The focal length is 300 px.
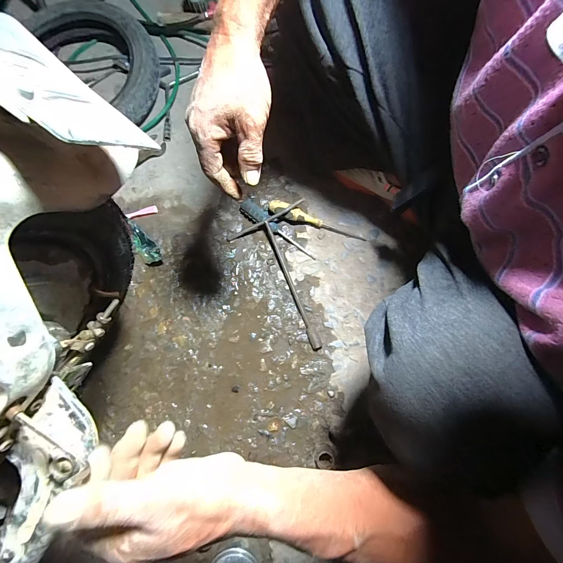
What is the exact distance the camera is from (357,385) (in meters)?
0.60

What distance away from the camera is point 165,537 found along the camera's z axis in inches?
7.66

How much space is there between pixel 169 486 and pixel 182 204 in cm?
56.3

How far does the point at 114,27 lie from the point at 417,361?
0.93 m

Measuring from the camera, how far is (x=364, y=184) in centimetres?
63.2

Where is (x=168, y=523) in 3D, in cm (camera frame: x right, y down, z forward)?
(-7.3, 15.6, 19.5)

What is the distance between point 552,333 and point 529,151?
122mm

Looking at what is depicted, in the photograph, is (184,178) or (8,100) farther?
(184,178)

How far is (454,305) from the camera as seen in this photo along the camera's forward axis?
0.26 meters

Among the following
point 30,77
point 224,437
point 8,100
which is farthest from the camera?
point 224,437

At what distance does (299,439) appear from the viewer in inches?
22.54

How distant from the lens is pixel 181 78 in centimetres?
71.7

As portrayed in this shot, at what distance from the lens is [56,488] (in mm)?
258

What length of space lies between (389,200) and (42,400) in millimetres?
631

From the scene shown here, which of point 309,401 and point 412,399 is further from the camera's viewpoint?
point 309,401

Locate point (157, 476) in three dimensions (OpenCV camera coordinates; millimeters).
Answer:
(-88, 139, 214)

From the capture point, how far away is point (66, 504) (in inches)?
7.37

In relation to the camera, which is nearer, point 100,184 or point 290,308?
point 100,184

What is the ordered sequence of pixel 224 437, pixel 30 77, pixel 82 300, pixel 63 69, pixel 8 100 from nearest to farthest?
pixel 8 100
pixel 30 77
pixel 63 69
pixel 82 300
pixel 224 437

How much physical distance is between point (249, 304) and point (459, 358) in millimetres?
451

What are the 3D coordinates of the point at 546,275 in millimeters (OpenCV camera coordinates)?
(193, -4, 220)

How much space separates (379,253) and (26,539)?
0.65 m

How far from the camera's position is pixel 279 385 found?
58.8cm
